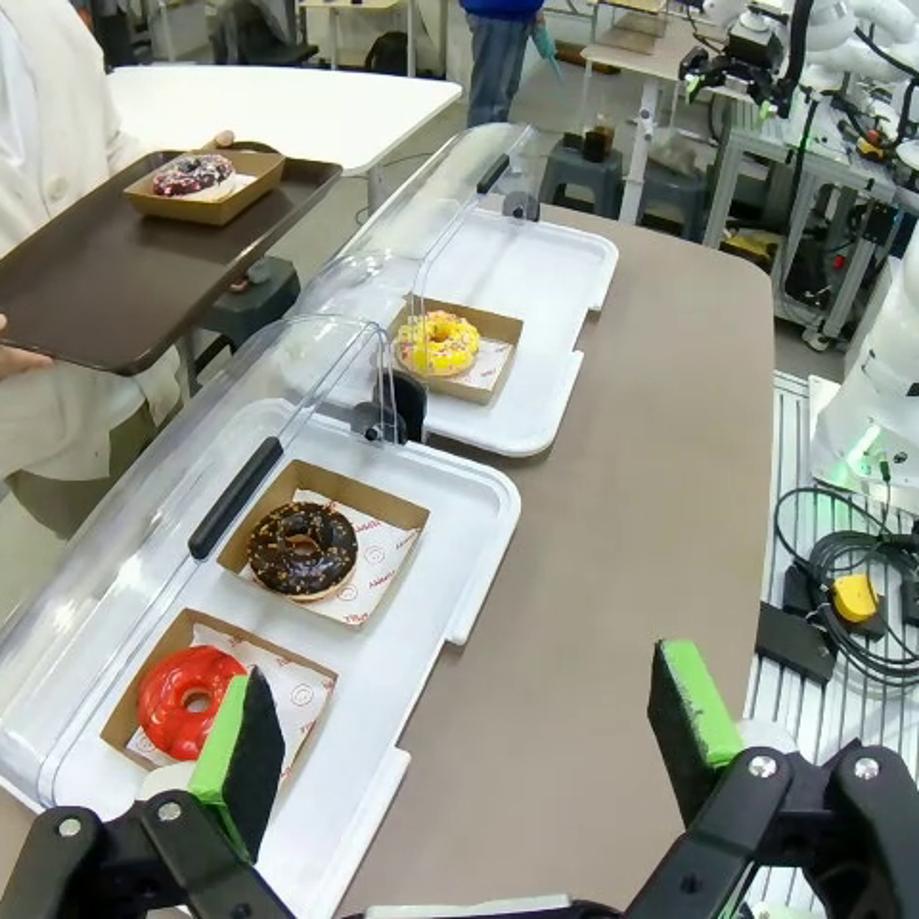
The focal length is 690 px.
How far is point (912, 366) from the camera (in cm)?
72.3
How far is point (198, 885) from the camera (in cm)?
7.7
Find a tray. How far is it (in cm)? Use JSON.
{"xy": [106, 286], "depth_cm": 52.4}
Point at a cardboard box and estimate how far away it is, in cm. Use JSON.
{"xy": [263, 167], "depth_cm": 63.1}
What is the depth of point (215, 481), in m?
0.425
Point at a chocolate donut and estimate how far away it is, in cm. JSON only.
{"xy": [301, 546], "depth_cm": 58.1}
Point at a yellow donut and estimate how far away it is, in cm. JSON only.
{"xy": [437, 343], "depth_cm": 75.4}
